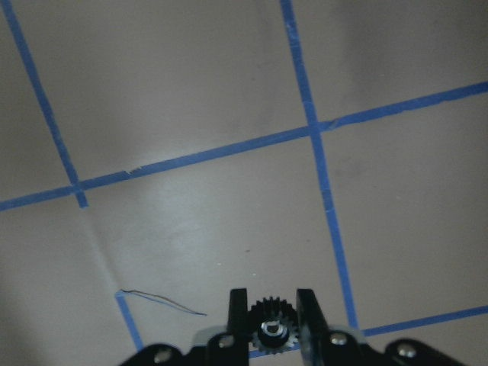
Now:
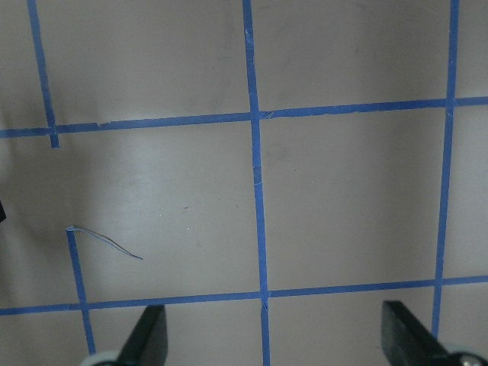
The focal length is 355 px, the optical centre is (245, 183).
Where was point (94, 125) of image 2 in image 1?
[123, 174]
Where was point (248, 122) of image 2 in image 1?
[307, 138]
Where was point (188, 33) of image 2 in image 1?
[216, 43]
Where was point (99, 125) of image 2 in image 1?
[129, 173]
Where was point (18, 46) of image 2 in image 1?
[19, 98]
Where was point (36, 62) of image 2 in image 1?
[42, 112]
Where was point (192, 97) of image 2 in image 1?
[233, 120]
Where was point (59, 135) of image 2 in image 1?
[86, 192]
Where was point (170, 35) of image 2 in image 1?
[194, 49]
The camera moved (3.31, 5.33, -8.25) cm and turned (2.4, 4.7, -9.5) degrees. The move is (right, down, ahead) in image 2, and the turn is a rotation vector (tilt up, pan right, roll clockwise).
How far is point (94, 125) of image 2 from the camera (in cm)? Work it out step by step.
In image 1: (123, 174)
Lens distortion: small
With the camera's turn undone = (123, 174) rotated by (-2.4, -4.7, 9.5) degrees = (92, 166)
Shift in y = 166 - 125 = 41 px
Pixels from centre = 166 - 183 = -17 px
Depth = (focal length * move down - pixels from centre * move ahead) / shift = (355 * 5.33 - (-17) * (-8.25)) / 41 = (1892.15 - 140.25) / 41 = 1751.9 / 41 = 42.7 cm
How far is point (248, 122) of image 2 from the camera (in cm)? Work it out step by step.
In image 1: (307, 138)
Lens distortion: small
With the camera's turn undone = (307, 138) rotated by (-2.4, -4.7, 9.5) degrees = (283, 162)
Shift in y = 162 - 122 = 40 px
Pixels from centre = 162 - 183 = -21 px
Depth = (focal length * move down - pixels from centre * move ahead) / shift = (355 * 5.33 - (-21) * (-8.25)) / 40 = (1892.15 - 173.25) / 40 = 1718.9 / 40 = 43.0 cm
